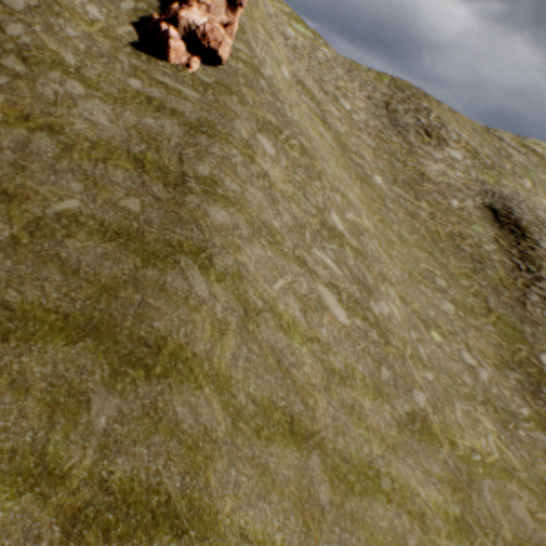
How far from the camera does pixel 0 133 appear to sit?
15.1m

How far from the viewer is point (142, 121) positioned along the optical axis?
18112mm

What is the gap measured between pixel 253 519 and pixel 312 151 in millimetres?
15757

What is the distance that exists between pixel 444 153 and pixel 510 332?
19098mm

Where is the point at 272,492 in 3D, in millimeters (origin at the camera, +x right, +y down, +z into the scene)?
(-91, 4734, 12954)

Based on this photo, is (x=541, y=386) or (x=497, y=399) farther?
(x=541, y=386)

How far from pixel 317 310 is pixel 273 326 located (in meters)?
2.61

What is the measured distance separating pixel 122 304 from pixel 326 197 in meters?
11.8

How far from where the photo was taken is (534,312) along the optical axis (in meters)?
30.1

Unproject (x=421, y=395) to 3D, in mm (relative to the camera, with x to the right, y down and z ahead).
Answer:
(4803, 4014, 20141)

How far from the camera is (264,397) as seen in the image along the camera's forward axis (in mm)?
14337

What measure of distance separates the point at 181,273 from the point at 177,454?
455 cm

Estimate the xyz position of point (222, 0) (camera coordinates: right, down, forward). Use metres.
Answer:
(-2.24, -11.79, 24.52)

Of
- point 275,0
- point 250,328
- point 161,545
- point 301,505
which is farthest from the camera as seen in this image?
point 275,0

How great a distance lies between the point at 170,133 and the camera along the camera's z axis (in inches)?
722

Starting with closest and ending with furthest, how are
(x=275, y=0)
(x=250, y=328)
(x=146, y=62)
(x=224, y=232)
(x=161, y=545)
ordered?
(x=161, y=545) → (x=250, y=328) → (x=224, y=232) → (x=146, y=62) → (x=275, y=0)

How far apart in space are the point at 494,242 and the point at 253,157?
19451mm

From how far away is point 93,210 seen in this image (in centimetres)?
1480

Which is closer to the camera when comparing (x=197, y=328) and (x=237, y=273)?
(x=197, y=328)

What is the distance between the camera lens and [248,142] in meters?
20.6

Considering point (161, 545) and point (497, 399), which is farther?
point (497, 399)

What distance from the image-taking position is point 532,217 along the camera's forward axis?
127ft

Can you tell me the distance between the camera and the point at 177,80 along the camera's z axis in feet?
67.4
